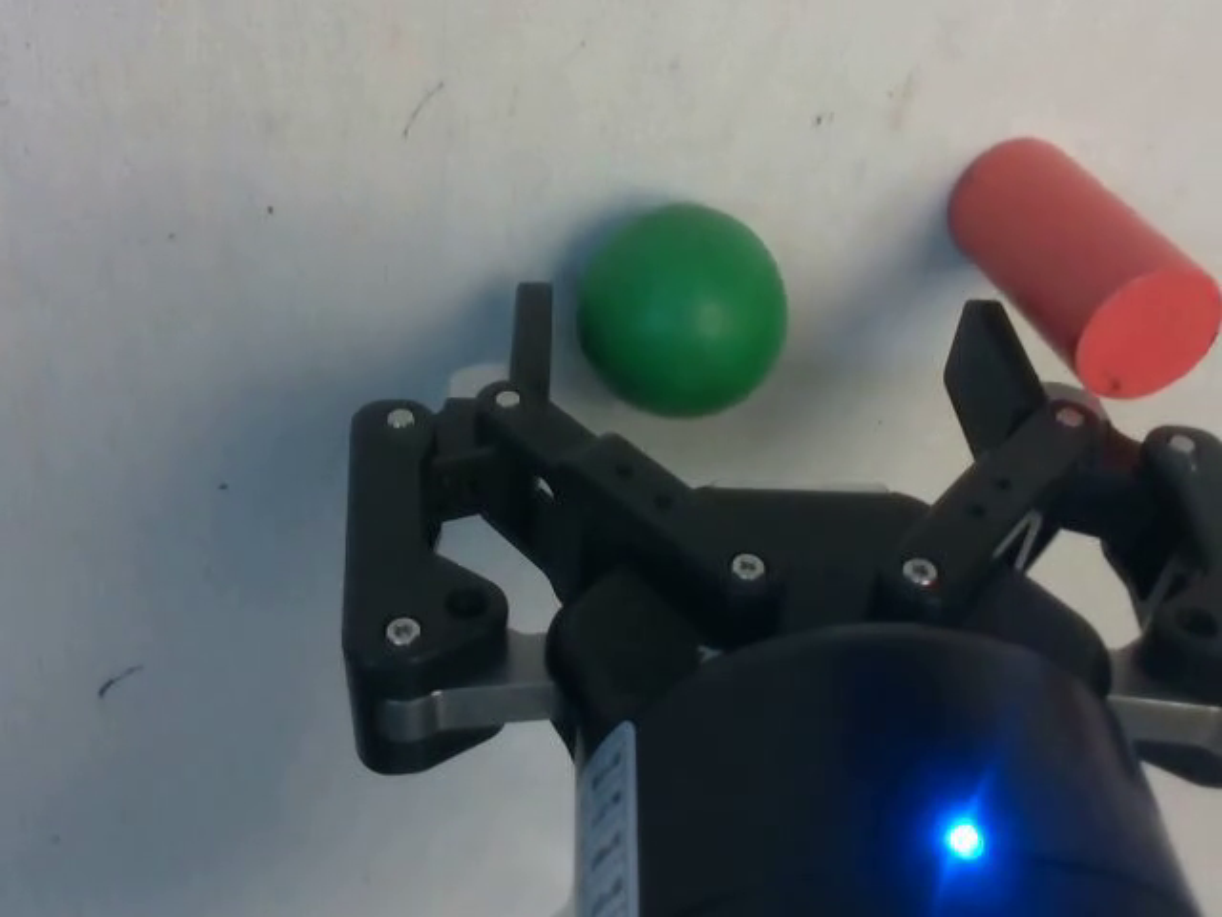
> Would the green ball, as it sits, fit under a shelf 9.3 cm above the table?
yep
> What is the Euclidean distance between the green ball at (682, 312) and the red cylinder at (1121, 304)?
My estimate is 7.9 cm.
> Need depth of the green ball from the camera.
Somewhere near 22.3 cm.
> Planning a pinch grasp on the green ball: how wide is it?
Around 4.1 cm across.
